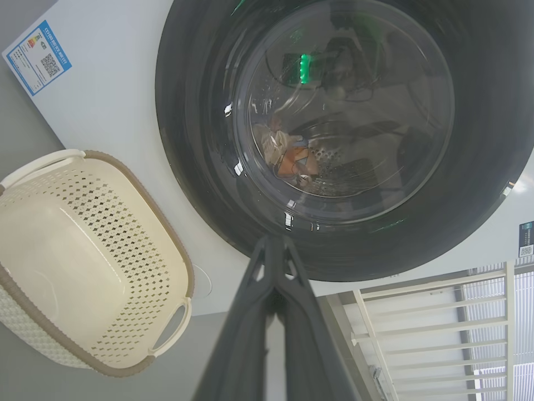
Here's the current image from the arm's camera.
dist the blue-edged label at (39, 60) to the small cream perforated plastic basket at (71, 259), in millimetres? Approximately 311 millimetres
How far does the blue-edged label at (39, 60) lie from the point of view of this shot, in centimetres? Approximately 38.0 centimetres
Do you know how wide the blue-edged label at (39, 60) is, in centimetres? Approximately 6.8 centimetres
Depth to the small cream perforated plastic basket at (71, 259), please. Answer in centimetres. Approximately 44.0 centimetres
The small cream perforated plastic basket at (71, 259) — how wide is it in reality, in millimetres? Approximately 284 millimetres
